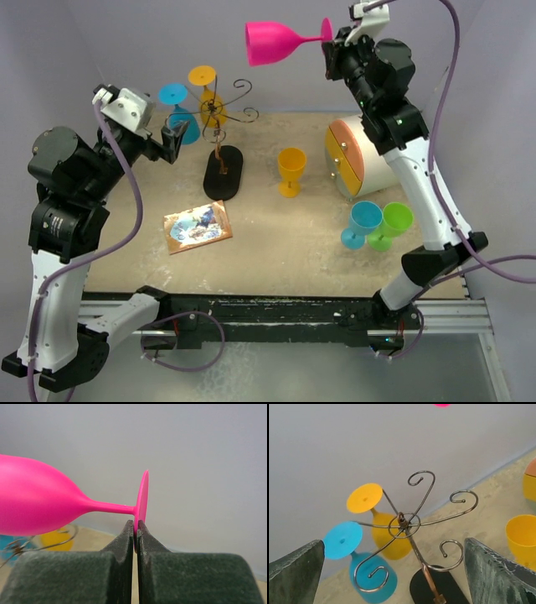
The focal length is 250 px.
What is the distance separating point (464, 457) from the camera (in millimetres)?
848

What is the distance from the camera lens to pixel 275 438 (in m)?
0.577

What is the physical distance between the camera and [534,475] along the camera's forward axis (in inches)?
23.27

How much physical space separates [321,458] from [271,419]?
5.57 inches

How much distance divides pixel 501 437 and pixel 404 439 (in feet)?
1.243

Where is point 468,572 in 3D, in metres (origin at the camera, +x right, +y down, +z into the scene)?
(0.036, 0.037, 0.136)

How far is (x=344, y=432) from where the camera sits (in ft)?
2.093

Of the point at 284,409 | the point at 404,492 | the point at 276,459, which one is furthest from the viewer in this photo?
the point at 404,492

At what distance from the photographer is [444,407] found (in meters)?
0.724

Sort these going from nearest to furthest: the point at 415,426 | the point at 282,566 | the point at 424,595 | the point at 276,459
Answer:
the point at 282,566 → the point at 276,459 → the point at 424,595 → the point at 415,426

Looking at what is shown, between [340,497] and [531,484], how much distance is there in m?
0.509

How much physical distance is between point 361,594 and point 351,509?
0.528 feet

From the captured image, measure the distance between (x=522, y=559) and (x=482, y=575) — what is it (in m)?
0.488

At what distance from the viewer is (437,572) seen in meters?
0.683

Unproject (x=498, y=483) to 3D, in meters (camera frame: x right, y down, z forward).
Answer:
(0.333, -0.069, 0.862)

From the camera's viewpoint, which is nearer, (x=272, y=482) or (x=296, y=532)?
(x=272, y=482)

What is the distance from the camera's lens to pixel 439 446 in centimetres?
78.1

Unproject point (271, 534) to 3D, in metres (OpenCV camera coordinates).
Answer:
(-0.355, 0.082, 0.686)

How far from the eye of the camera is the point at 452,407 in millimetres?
735

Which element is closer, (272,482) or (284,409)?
(284,409)

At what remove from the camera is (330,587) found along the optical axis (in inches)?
31.25

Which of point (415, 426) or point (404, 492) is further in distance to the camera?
point (404, 492)

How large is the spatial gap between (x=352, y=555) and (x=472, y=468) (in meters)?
0.591
